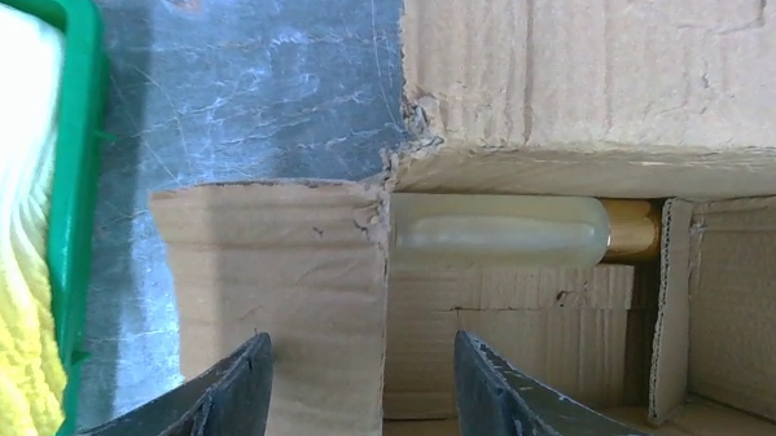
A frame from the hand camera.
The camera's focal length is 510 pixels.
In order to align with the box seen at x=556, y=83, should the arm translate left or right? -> Right.
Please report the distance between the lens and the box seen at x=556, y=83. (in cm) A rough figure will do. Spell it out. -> Fourteen centimetres.
